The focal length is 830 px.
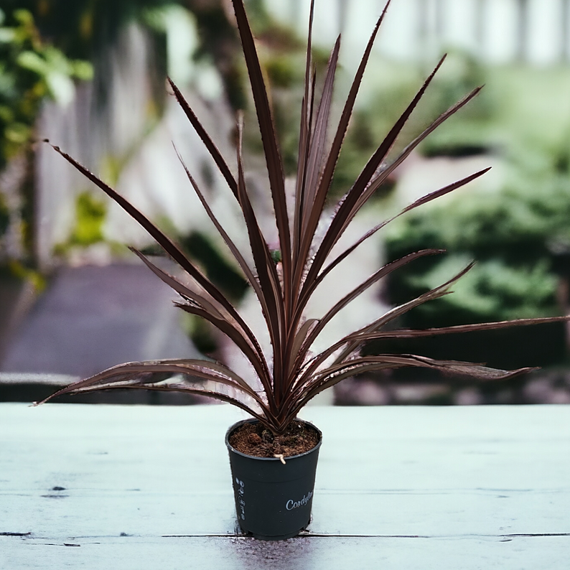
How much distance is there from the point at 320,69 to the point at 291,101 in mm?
163

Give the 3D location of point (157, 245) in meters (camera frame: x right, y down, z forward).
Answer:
(-0.18, -0.06, 1.16)

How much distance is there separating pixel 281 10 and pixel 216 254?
3.71 feet

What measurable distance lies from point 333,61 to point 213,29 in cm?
219

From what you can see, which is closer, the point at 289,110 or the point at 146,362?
the point at 146,362

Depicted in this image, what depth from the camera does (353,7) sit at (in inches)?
126

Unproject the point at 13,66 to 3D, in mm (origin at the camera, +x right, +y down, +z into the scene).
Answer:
(-884, -714, 2701)

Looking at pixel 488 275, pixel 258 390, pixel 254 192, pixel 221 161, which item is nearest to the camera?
pixel 221 161

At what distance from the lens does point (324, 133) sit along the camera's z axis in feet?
3.30

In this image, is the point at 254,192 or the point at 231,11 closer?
the point at 254,192

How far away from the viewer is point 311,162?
99 cm

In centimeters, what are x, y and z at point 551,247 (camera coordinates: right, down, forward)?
(99, -14, 304)

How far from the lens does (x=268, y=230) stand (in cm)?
242

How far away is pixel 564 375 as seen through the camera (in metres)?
2.91

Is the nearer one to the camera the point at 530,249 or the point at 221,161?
the point at 221,161

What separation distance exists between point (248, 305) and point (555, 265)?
1.28m

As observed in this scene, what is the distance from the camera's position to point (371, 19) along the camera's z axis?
3.22 metres

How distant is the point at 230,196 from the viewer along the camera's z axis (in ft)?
7.95

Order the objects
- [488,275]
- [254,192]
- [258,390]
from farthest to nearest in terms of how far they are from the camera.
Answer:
[488,275] → [254,192] → [258,390]

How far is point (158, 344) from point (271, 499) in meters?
1.74

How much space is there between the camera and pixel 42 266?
2.96 m

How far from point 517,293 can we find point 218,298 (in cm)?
211

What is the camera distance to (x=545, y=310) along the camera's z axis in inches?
117
